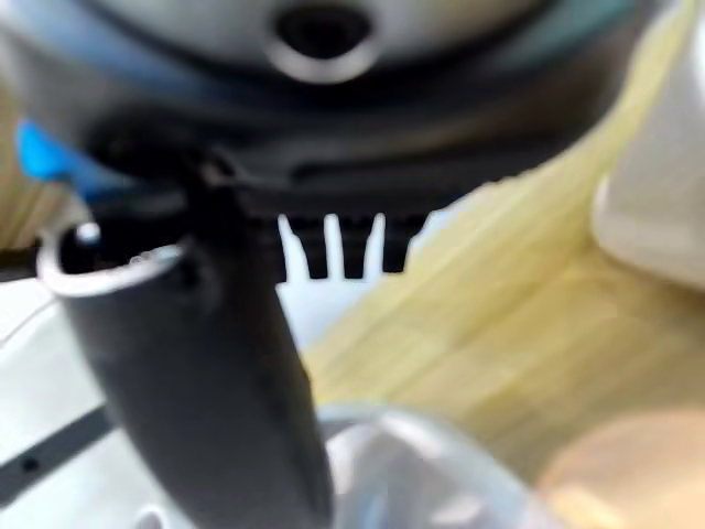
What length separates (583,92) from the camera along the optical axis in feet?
0.160

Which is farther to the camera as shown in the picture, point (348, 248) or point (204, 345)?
point (348, 248)

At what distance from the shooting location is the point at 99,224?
1.96 inches

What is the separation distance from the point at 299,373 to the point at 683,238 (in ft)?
0.533

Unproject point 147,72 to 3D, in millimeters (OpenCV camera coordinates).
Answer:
(-24, -24, 39)

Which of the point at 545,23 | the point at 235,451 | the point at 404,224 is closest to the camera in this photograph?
the point at 545,23

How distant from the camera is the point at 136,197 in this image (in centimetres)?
4.9

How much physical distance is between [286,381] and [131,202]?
41mm

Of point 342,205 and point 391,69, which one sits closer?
point 391,69

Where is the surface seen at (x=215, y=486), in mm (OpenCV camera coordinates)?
(-26, 41, 64)

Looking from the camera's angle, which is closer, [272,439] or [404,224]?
[272,439]

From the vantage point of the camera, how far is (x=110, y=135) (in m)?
0.045

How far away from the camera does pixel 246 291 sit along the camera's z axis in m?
0.057

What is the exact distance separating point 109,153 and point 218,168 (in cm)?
1.4

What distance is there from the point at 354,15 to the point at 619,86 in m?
0.044

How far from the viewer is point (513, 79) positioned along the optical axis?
4.5cm

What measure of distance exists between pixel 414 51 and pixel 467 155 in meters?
0.018

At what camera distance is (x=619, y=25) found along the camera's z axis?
43 mm

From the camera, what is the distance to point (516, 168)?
58 millimetres

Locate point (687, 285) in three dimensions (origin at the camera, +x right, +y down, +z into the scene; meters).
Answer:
(0.143, 0.005, 0.140)

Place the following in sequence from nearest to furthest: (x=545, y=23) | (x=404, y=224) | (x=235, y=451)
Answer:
(x=545, y=23) < (x=235, y=451) < (x=404, y=224)

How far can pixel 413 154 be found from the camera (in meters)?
0.051

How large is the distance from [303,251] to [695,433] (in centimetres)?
13.9
